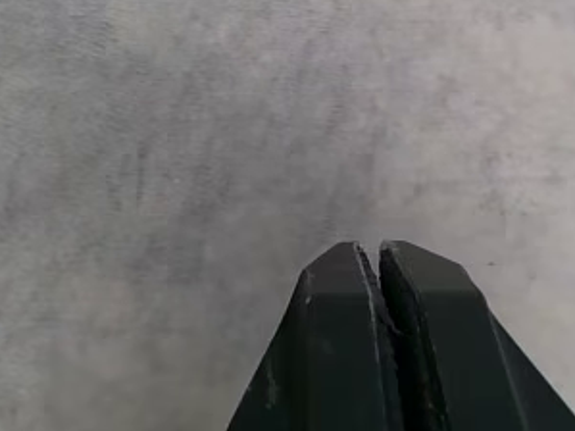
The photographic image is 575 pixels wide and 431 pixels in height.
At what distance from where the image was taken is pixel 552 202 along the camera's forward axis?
147mm

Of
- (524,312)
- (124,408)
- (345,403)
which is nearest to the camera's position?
(345,403)

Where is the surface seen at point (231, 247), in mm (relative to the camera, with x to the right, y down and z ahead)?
(-9, 5, 118)

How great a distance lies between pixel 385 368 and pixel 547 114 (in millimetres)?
100

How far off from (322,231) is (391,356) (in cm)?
5.3

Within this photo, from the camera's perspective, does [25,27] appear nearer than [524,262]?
Yes

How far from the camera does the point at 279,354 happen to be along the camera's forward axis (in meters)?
0.074

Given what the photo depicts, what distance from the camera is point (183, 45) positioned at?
0.124 meters

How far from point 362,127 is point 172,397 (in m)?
0.057

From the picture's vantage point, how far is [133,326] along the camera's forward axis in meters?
0.108

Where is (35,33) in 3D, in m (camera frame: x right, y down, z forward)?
(-0.039, -0.028, 0.114)

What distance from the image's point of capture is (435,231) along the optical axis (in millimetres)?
134

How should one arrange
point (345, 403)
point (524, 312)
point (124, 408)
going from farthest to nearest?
1. point (524, 312)
2. point (124, 408)
3. point (345, 403)

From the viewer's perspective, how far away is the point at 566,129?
0.154 m

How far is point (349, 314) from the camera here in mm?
74

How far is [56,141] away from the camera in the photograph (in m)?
0.111

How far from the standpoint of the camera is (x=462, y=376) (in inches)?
2.66

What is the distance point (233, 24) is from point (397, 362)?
7.5 cm

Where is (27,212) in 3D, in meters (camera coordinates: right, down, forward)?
(-0.037, 0.000, 0.107)

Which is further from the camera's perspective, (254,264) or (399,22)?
(399,22)

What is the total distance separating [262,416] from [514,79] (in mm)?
108

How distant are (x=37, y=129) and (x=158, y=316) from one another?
3.3 cm
